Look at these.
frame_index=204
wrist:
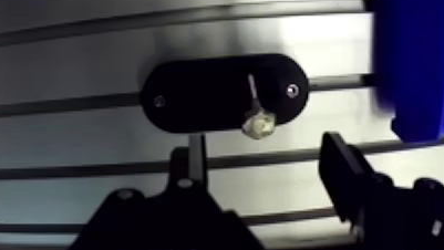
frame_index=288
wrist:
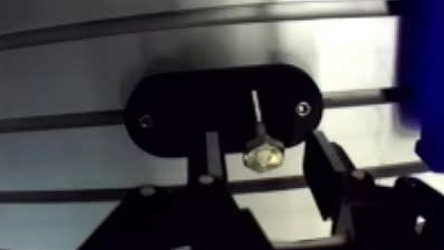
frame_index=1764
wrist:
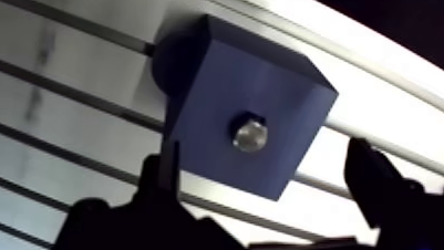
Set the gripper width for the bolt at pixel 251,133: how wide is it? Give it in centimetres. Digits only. 1.8
